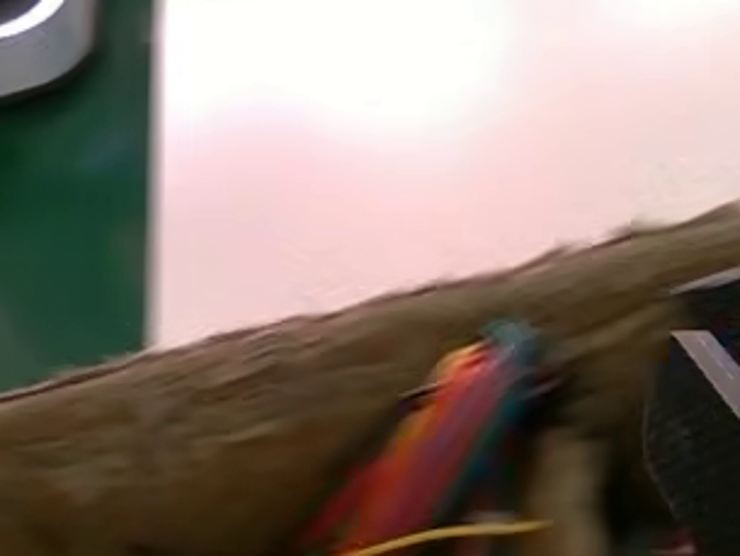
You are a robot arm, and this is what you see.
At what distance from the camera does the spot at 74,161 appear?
Roughly 188.6 centimeters.
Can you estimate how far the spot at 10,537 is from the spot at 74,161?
That's roughly 170.2 centimeters.
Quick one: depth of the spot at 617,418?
Around 26.1 centimeters.
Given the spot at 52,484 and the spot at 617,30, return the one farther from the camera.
The more distant is the spot at 617,30.
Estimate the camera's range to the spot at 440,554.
I'd say 25.0 centimeters.
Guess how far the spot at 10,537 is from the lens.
26.9 centimeters from the camera.
